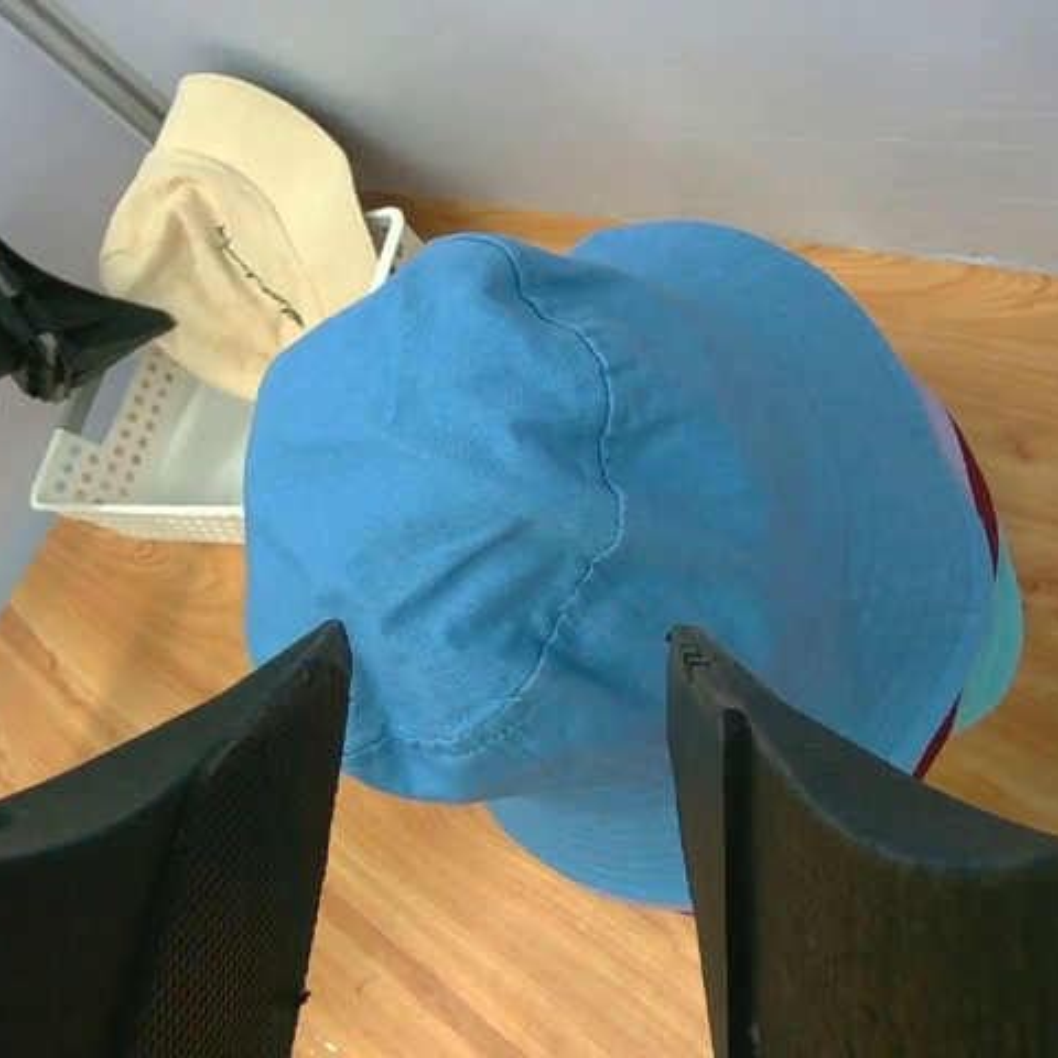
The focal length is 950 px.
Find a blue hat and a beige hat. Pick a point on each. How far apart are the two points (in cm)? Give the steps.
Blue hat: at (594, 450), depth ≈ 22.0 cm
Beige hat: at (236, 241), depth ≈ 65.4 cm
Offset across the image ≈ 28.8 cm
Depth offset = 65.4 - 22.0 = 43.4 cm
Distance = √(offset across the image² + depth offset²) = √(28.8² + 43.4²) = 52.1 cm
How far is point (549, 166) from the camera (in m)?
0.58
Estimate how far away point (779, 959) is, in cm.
8.0
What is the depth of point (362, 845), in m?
0.52
